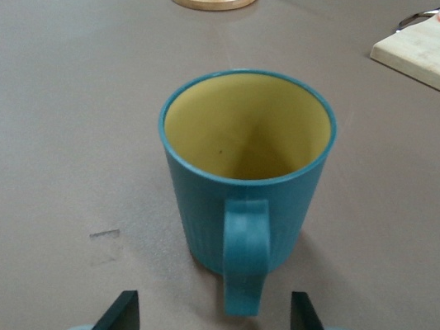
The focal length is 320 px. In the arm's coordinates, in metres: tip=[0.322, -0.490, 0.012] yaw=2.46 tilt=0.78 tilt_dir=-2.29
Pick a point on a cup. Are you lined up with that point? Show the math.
Cup: at (248, 207)
Going straight down, the gripper lands at: (215, 328)
Gap right in the image ~ 0.016 m
Gap up in the image ~ 0.020 m
Image right, in the arm's axes = (cos(yaw), sin(yaw)) = (cos(2.46), sin(2.46)) = (-0.777, 0.630)
Image up, in the arm's axes = (-sin(yaw), cos(yaw)) = (-0.630, -0.777)
Move = gap right * image right + gap up * image up = 0.016 * (-0.777, 0.630) + 0.020 * (-0.630, -0.777) = (-0.025, -0.005) m
Goal = tip + move = (0.322, -0.490) + (-0.025, -0.005) = (0.297, -0.495) m
Length of the move = sqrt((-0.025)**2 + (-0.005)**2) = 0.025 m
Lined up (within 0.02 m)? 0.025 >= 0.02, so no
